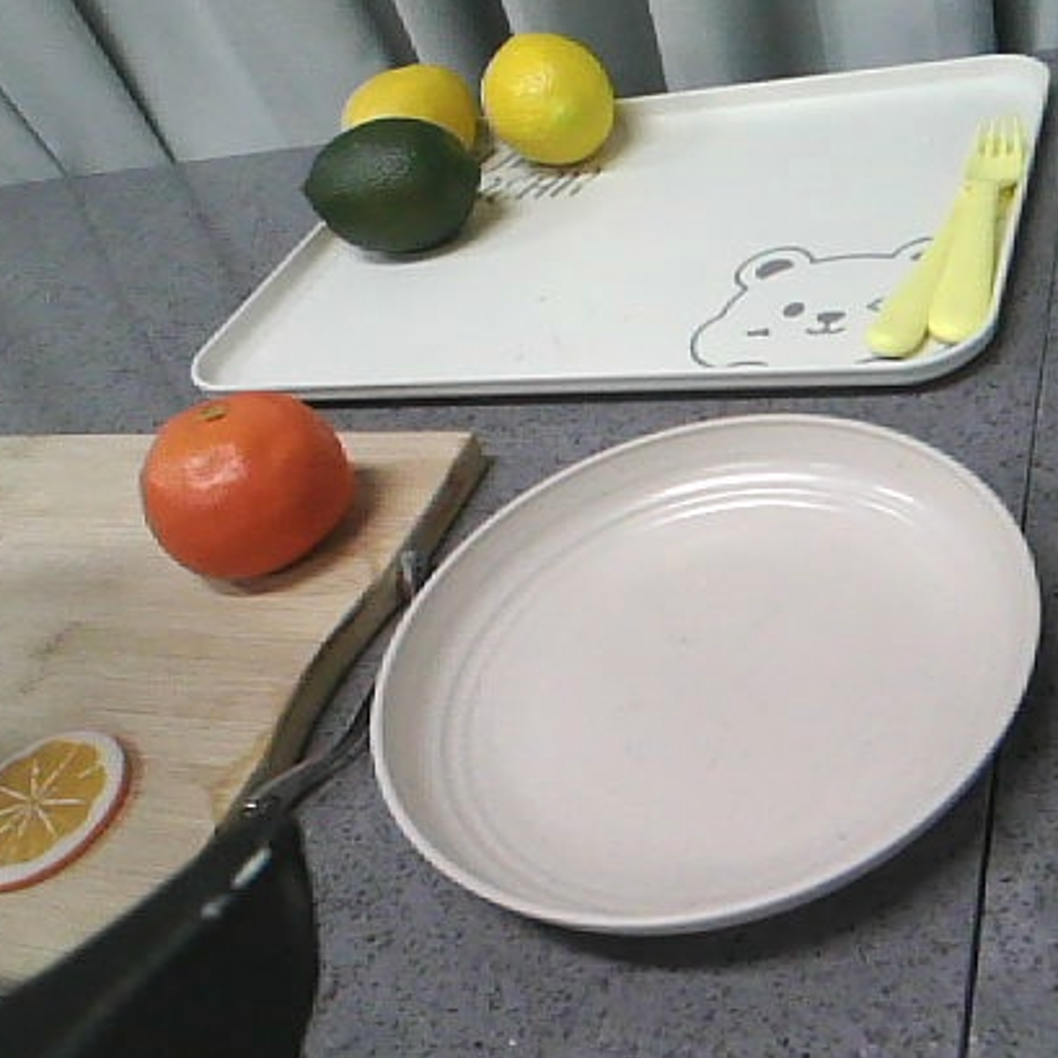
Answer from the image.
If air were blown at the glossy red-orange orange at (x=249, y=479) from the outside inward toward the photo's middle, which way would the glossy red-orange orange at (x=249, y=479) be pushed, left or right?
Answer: right
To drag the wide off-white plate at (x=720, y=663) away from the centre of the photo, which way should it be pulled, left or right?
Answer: right
